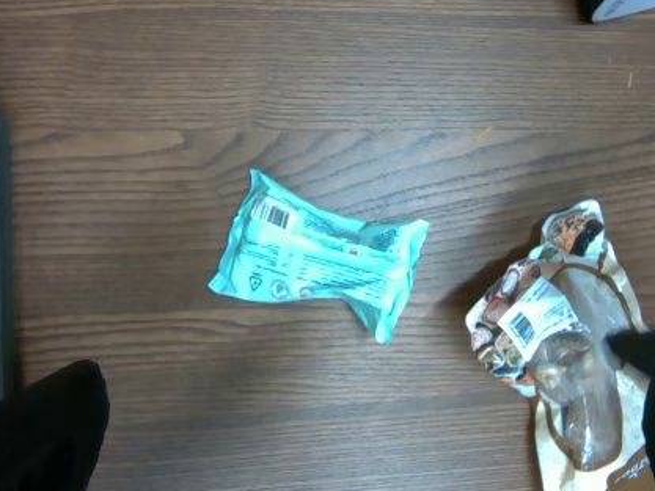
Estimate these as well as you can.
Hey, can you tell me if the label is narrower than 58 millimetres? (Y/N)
Y.
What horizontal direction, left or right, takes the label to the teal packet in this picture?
left
